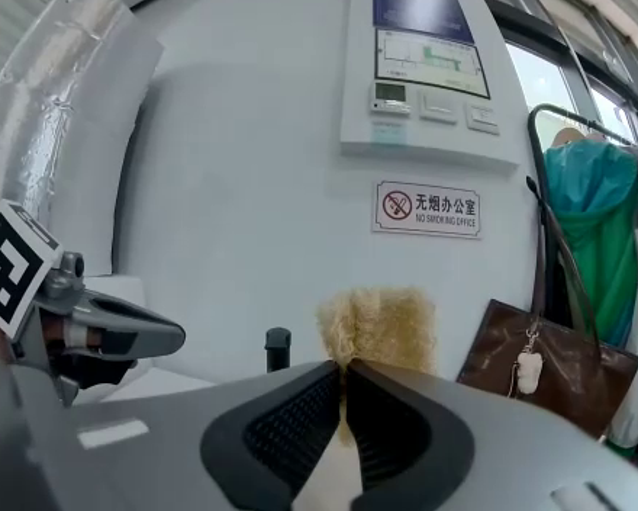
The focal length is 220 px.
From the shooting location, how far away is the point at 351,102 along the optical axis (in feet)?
1.35

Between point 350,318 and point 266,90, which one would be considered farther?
point 266,90

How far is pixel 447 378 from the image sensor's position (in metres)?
0.40

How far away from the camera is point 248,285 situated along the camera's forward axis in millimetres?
464

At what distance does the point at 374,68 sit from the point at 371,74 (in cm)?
2.2

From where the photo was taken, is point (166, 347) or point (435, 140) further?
point (435, 140)

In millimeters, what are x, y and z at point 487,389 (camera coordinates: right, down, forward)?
(324, 269, 315)

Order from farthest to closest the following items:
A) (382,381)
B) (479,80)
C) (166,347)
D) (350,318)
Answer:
(479,80) > (166,347) > (350,318) > (382,381)

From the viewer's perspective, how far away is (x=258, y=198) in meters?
0.47

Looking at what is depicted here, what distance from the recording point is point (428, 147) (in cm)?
38.9

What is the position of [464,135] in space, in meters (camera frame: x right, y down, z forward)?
(0.308, -0.263, 0.376)

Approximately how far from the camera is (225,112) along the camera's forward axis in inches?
19.26

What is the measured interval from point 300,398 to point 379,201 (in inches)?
16.79

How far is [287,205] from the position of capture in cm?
46.3

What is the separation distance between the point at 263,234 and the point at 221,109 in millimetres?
358

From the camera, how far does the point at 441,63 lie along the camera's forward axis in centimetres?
38.7

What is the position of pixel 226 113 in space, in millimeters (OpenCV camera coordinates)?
(-241, -355, 489)

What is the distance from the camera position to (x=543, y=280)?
0.32 m

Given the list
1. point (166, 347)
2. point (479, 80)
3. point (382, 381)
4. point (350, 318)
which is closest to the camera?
point (382, 381)

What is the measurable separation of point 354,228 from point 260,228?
20.0 centimetres

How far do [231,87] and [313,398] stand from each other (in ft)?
2.27

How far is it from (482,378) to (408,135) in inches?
20.77

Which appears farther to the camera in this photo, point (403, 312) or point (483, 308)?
point (483, 308)
